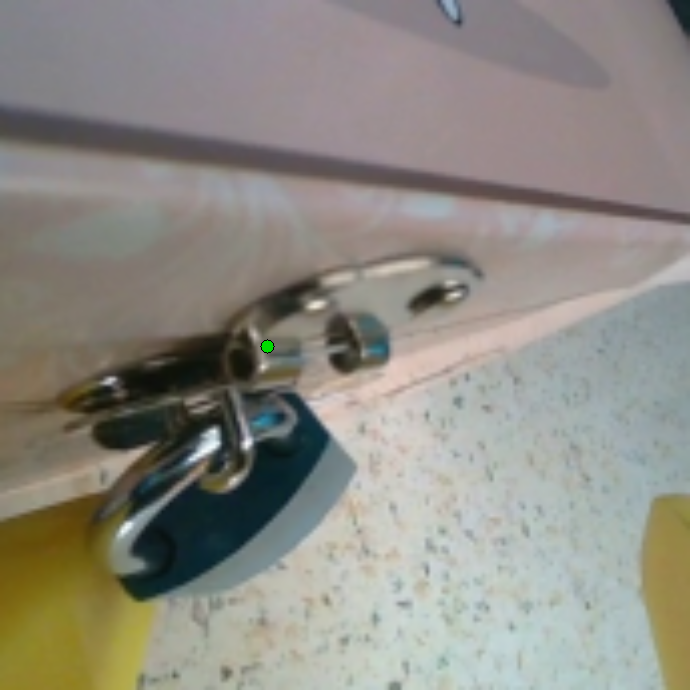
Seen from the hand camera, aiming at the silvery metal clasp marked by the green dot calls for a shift up.
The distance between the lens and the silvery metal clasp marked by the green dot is 65 mm.
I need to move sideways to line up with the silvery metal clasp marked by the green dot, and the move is 11 mm left.
